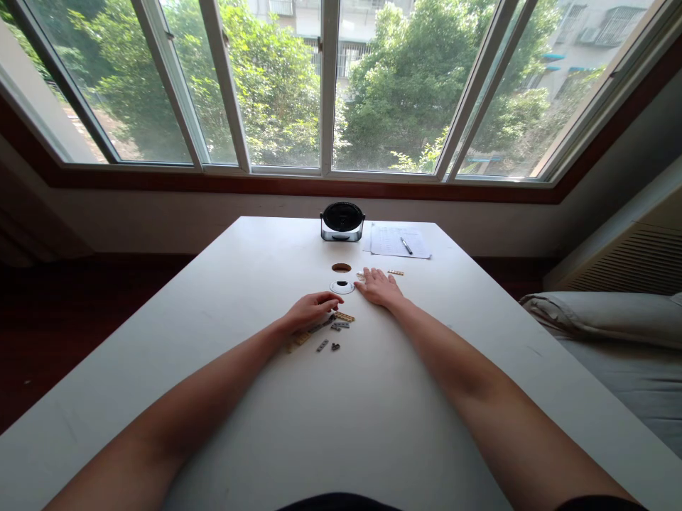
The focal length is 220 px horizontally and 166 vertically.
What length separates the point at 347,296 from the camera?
56.4cm

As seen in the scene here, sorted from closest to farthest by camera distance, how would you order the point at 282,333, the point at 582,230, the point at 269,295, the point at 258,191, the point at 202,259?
the point at 282,333, the point at 269,295, the point at 202,259, the point at 258,191, the point at 582,230

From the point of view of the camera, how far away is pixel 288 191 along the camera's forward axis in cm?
159.0

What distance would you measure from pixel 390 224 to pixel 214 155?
796.6cm

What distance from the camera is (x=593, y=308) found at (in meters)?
0.902

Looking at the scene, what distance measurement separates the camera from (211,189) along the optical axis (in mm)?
1406

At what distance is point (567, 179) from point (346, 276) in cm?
190.2

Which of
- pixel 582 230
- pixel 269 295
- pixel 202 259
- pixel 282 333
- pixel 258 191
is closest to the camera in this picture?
pixel 282 333

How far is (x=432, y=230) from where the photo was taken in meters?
0.976

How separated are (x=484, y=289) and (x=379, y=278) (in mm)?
292

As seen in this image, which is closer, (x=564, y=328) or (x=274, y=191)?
(x=564, y=328)

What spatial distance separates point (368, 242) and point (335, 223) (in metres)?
0.165

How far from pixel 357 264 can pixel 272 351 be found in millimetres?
404

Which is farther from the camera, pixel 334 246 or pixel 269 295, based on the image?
pixel 334 246

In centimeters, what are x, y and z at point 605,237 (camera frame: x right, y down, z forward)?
(180.3, -16.4, 151.4)

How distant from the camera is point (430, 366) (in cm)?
35.9

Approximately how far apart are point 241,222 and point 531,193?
6.324 ft

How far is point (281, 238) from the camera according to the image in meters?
0.878

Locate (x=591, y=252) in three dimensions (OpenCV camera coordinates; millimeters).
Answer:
(1721, -30, 1526)

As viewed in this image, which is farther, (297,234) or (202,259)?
(297,234)

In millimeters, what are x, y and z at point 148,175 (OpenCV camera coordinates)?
(-1159, -643, 1323)

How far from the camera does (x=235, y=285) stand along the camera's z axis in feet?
1.942

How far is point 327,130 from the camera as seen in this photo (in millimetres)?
1127
